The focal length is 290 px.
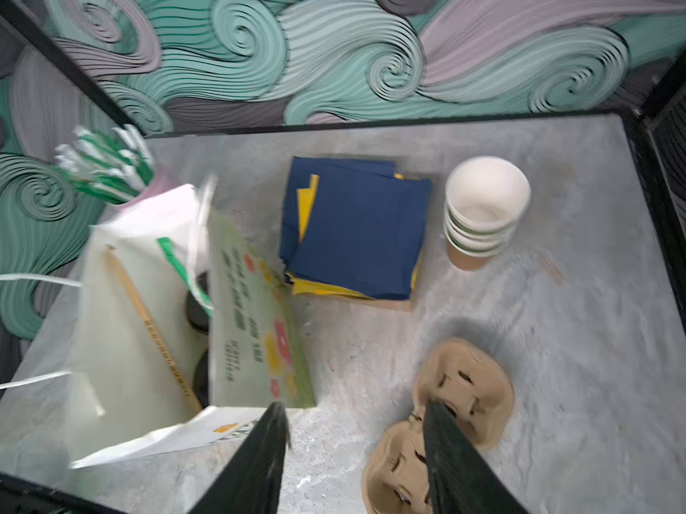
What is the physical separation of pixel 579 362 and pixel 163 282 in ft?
1.813

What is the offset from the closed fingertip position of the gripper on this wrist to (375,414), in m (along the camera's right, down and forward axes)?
(0.045, 0.162, 0.321)

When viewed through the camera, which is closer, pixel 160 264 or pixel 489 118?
pixel 160 264

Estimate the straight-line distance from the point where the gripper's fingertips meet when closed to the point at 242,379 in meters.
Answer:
0.182

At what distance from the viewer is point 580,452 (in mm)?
347

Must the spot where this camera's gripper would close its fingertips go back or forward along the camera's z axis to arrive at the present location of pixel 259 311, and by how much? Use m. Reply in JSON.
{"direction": "forward", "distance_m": 0.246}

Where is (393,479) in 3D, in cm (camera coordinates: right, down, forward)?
(6.3, 25.4, 35.5)

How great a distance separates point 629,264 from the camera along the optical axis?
0.413m

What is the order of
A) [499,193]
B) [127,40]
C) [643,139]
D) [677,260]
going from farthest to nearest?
[127,40] > [643,139] > [677,260] > [499,193]

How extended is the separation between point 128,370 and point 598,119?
0.796 metres

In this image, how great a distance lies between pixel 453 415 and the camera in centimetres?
37.2

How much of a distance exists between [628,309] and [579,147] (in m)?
0.281

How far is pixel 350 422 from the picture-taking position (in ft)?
1.377

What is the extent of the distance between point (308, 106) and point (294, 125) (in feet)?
0.226

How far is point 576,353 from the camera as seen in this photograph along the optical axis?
387 millimetres

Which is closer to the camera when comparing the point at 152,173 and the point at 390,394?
the point at 390,394

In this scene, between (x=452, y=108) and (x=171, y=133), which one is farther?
(x=171, y=133)

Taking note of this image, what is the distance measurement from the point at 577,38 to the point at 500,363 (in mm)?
517

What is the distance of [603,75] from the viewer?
50.3 cm

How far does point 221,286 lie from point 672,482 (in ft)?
1.753

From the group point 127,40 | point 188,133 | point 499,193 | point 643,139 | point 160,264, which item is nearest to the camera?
point 499,193

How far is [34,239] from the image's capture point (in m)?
0.653

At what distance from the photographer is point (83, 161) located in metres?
0.473

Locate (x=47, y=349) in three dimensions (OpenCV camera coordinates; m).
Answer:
(-0.582, 0.170, 0.598)

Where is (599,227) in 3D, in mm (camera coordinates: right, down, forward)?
(407, -45, 443)

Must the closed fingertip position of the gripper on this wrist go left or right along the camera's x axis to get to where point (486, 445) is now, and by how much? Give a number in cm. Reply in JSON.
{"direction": "right", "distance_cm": 15.7}

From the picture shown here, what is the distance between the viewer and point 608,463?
13.24 inches
